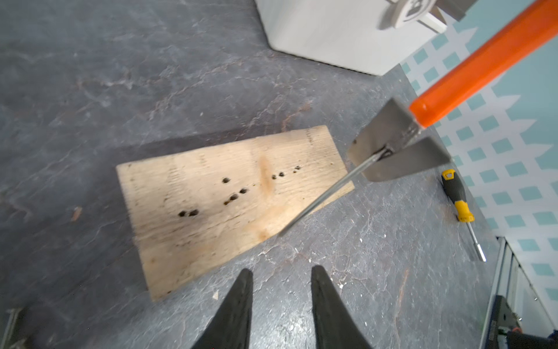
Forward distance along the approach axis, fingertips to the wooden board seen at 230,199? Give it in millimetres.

about 60 millimetres

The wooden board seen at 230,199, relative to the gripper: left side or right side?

left

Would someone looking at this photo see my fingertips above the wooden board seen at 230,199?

no

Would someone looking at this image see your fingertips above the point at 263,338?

yes

